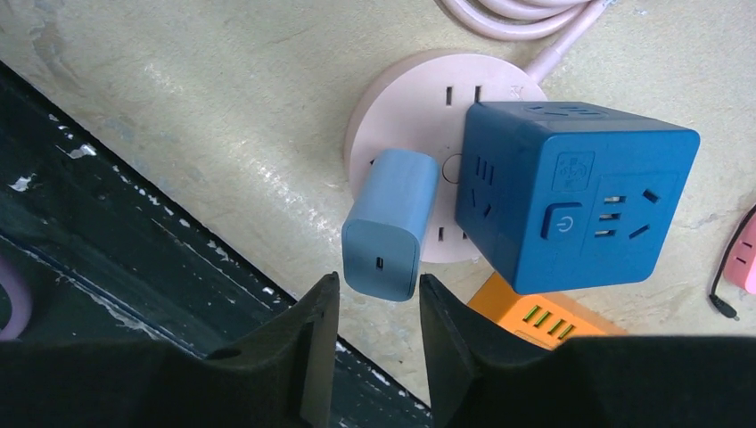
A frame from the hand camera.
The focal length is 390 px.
**Question:** When handing tools across in bottom-to-top image order, which of the light-blue USB charger plug @ (x=384, y=226) or the round pink power strip @ (x=418, y=98) passes over last? Answer in JSON.
**Answer:** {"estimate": "the round pink power strip"}

**Question:** Which direction, right or left, should a viewer glance to move from the blue cube socket @ (x=576, y=167) over to the light-blue USB charger plug @ (x=384, y=226) in this picture? Answer in JSON.
**Answer:** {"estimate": "left"}

**Question:** Viewing the camera frame through a mirror by mistake, on which side of the gripper would the blue cube socket @ (x=576, y=167) seem to be, left or right? Answer in JSON.
**Answer:** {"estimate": "left"}

**Question:** If a horizontal line sweeps up the photo from its bottom edge, which would it touch first, the blue cube socket @ (x=576, y=167) or the round pink power strip @ (x=418, y=98)? Answer in JSON.
**Answer:** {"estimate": "the blue cube socket"}

